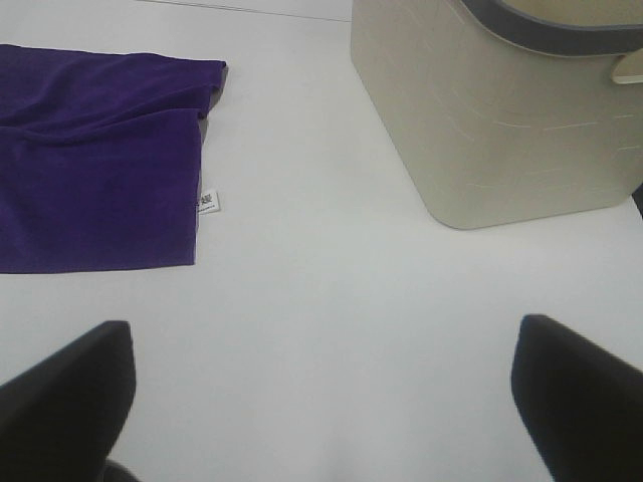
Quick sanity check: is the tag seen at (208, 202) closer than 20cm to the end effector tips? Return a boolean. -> False
